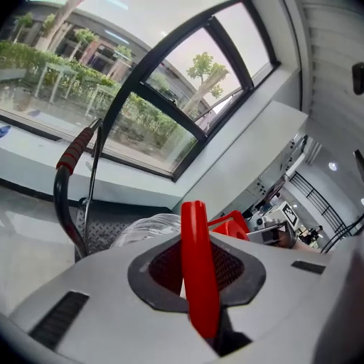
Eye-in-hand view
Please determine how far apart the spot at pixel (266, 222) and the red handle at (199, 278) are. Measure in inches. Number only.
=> 10.0
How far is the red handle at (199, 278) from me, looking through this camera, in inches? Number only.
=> 3.0
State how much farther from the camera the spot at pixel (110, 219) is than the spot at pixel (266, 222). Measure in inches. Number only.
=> 20.4
